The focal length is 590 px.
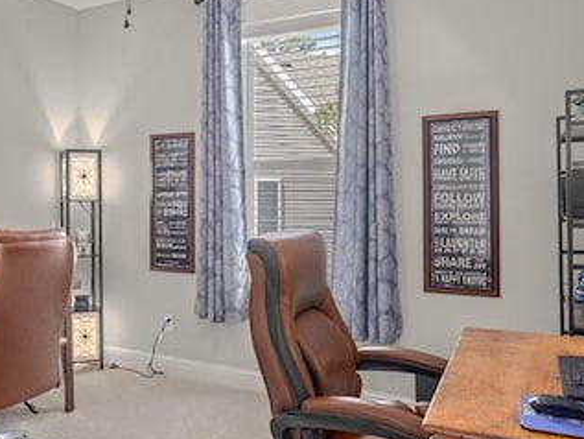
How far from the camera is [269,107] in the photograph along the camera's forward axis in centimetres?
414

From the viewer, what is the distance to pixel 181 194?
4.21 meters

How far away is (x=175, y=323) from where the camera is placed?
427 cm

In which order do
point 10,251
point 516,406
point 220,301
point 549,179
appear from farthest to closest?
point 220,301 → point 549,179 → point 10,251 → point 516,406

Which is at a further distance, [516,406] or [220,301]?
[220,301]

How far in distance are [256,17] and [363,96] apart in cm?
99

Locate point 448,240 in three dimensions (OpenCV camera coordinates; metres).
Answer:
(0.86, 0.12, 3.58)

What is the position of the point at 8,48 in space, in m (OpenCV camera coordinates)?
(-1.99, -1.21, 3.87)

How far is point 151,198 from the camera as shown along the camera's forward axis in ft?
14.2

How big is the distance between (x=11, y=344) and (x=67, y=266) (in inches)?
17.1

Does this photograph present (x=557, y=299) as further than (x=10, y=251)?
Yes

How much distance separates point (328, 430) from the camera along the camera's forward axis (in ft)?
5.87

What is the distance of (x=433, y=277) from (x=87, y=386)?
2366 mm

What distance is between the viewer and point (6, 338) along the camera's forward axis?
7.78ft

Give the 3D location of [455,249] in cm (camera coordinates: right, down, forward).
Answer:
(89, 17, 357)

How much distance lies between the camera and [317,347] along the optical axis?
78.7 inches

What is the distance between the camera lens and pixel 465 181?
3.54 metres

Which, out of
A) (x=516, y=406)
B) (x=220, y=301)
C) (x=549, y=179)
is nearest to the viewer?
(x=516, y=406)

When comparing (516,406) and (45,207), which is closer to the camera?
(516,406)

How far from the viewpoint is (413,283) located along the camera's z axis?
3665mm

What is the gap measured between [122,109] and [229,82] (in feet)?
3.22

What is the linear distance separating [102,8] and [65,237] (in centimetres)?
258

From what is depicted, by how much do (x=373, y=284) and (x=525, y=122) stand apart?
1189 mm
